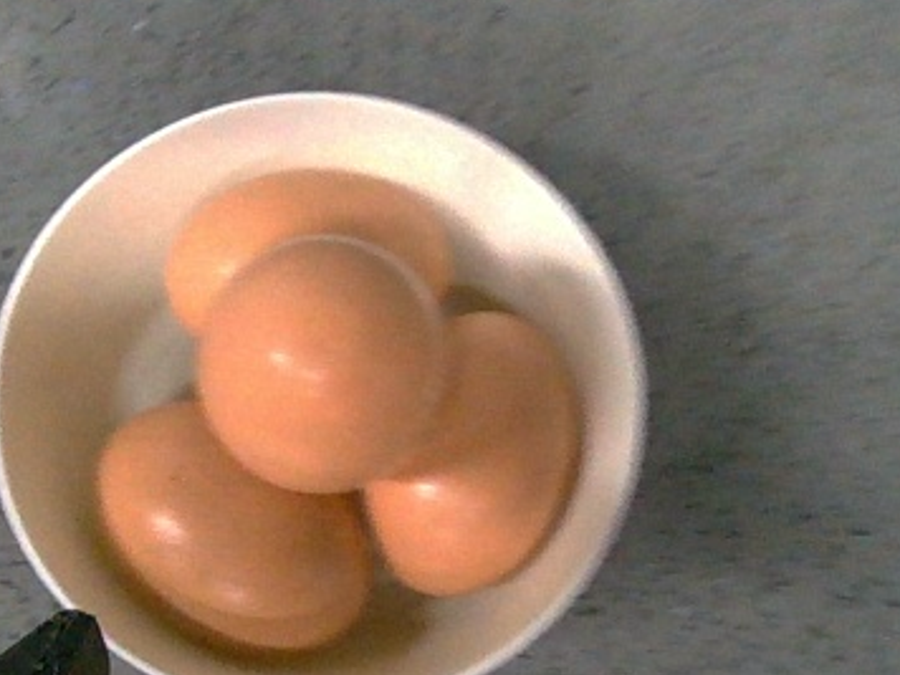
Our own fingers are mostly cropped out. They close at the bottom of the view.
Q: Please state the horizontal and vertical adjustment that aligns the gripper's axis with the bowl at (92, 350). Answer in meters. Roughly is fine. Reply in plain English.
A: It's 0.07 m to the left and 0.02 m down in the gripper's frame.
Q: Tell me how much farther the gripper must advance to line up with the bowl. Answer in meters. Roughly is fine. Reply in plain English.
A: 0.11 m more.
